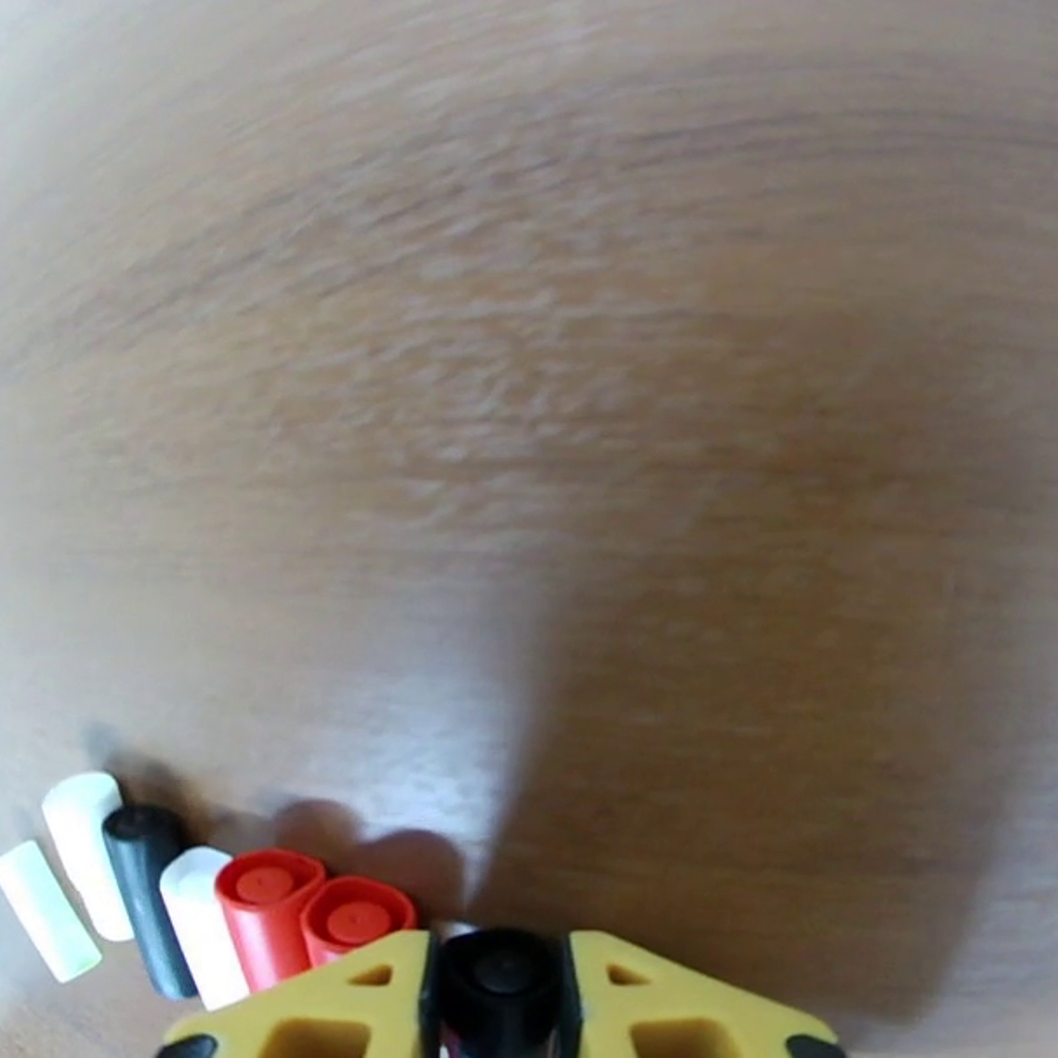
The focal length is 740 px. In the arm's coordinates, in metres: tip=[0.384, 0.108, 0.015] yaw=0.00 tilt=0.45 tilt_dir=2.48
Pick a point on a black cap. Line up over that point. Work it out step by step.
Black cap: at (498, 992)
Where the gripper would land: (537, 945)
Gap right in the picture: about -0.002 m
Gap up in the picture: about -0.002 m
Picture right, in the arm's axes = (cos(yaw), sin(yaw)) = (cos(0.00), sin(0.00)) = (1.000, 0.000)
Picture up, in the arm's axes = (-sin(yaw), cos(yaw)) = (0.000, 1.000)
Move = gap right * picture right + gap up * picture up = -0.002 * (1.000, 0.000) + (-0.002) * (0.000, 1.000) = (-0.002, -0.002) m
Goal = tip + move = (0.384, 0.108) + (-0.002, -0.002) = (0.382, 0.106) m
Distance to move = sqrt((-0.002)^2 + (-0.002)^2) = 0.003 m
Lined up before moving (within 0.02 m)? 0.003 < 0.02, so yes
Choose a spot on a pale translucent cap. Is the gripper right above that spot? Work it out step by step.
Pale translucent cap: at (42, 905)
Where the gripper would land: (537, 945)
Gap right in the picture: about -0.131 m
Gap up in the picture: about -0.043 m, ignoring height (the point only appears above the landing spot because of the viewpoint)
Picture right, in the arm's axes = (cos(yaw), sin(yaw)) = (cos(0.00), sin(0.00)) = (1.000, 0.000)
Picture up, in the arm's axes = (-sin(yaw), cos(yaw)) = (0.000, 1.000)
Move = gap right * picture right + gap up * picture up = -0.131 * (1.000, 0.000) + (-0.043) * (0.000, 1.000) = (-0.131, -0.043) m
Goal = tip + move = (0.384, 0.108) + (-0.131, -0.043) = (0.253, 0.065) m
Distance to move = sqrt((-0.131)^2 + (-0.043)^2) = 0.138 m
Lined up (within 0.02 m)? 0.138 >= 0.02, so no
